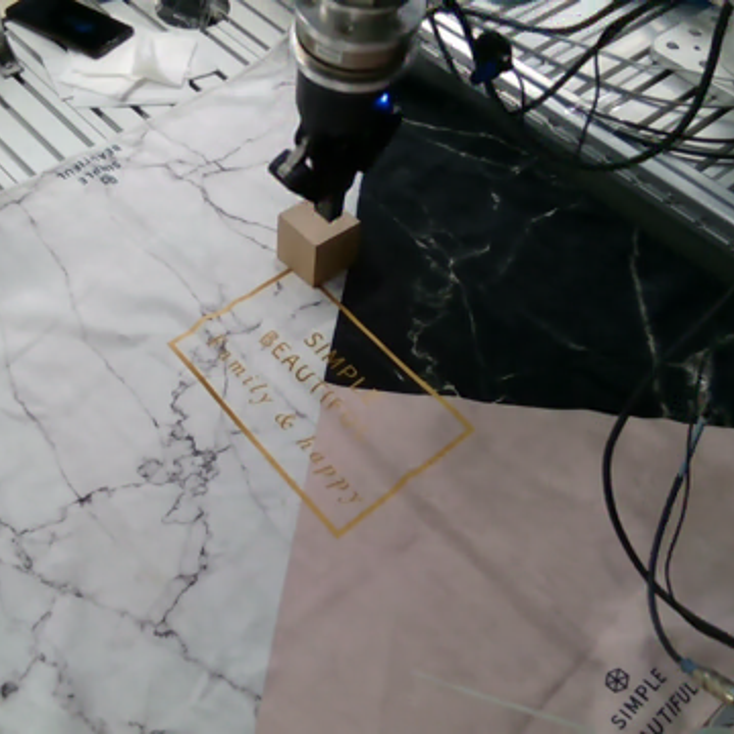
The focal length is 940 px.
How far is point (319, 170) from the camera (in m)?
0.767
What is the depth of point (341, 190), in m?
0.778
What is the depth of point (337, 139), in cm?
71.2
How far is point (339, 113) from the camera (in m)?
0.669
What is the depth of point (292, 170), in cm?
71.1
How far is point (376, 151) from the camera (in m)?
0.765
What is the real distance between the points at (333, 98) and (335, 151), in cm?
6.2
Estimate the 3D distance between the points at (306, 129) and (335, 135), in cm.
2.6
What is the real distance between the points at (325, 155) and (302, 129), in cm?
3.0
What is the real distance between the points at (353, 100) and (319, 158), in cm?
6.9
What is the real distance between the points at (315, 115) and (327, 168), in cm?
7.2
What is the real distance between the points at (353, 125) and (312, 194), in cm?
8.3
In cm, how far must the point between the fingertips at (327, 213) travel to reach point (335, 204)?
2.6
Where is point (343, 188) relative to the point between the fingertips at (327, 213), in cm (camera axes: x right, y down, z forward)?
1.2, -1.5, -3.2
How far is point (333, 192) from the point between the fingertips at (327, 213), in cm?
4.6
